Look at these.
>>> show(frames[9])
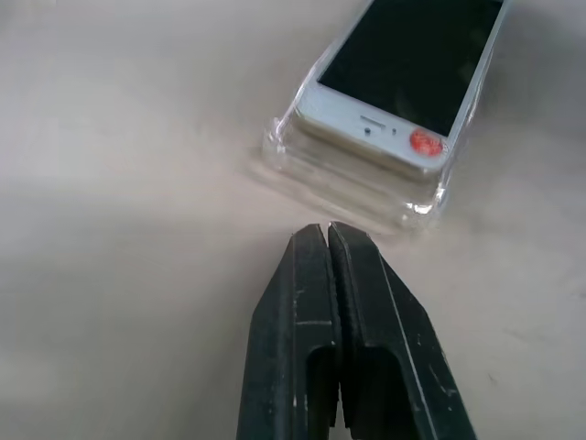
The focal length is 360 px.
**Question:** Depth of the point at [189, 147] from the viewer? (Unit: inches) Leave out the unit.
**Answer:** 4.6

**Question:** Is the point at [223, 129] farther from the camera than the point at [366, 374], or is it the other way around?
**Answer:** point at [223, 129]

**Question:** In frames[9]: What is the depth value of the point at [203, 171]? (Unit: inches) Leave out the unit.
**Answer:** 4.4

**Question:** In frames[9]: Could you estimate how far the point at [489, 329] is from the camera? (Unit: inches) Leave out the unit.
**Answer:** 3.7

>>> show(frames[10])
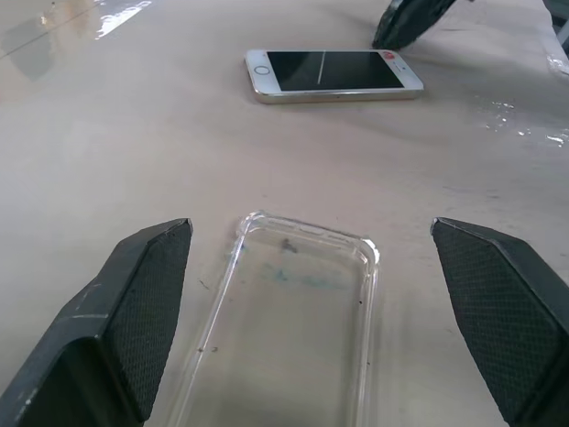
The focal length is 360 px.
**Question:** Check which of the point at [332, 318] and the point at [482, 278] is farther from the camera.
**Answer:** point at [332, 318]

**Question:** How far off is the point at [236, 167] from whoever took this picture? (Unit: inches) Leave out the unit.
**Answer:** 6.8

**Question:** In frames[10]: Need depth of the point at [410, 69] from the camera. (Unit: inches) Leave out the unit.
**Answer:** 10.2

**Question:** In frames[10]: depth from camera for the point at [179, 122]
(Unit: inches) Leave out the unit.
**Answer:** 7.4

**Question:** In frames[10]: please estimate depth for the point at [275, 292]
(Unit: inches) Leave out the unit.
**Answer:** 5.3

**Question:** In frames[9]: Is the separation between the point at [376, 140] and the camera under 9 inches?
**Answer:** yes

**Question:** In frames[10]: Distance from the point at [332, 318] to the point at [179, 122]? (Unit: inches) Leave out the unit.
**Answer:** 5.0

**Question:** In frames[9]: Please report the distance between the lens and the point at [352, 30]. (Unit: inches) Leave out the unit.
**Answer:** 5.1

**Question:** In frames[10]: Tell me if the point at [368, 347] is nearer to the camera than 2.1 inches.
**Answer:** no

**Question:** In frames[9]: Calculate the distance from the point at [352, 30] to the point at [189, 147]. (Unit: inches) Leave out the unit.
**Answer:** 2.9

